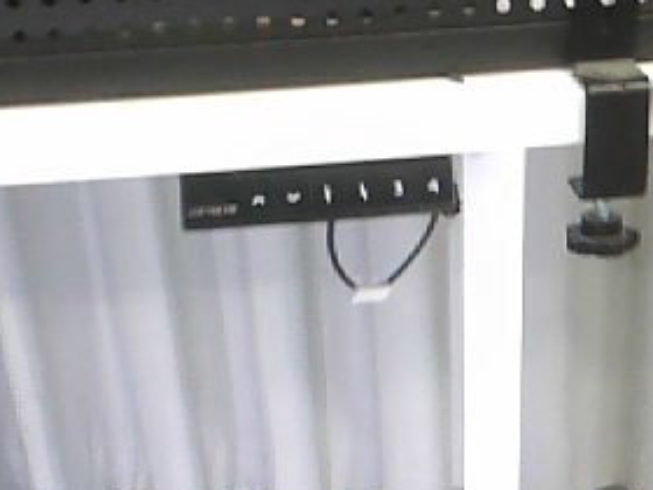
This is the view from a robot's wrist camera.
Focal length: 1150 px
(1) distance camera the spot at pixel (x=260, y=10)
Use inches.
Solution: 21.5 inches
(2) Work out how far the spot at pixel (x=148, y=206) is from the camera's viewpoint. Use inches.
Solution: 51.6 inches
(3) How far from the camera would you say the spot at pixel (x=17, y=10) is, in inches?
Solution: 21.3 inches
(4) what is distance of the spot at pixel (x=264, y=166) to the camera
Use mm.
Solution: 549 millimetres
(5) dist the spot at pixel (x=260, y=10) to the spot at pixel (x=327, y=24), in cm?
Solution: 3.3 centimetres
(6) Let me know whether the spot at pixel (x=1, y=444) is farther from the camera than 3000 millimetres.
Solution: no
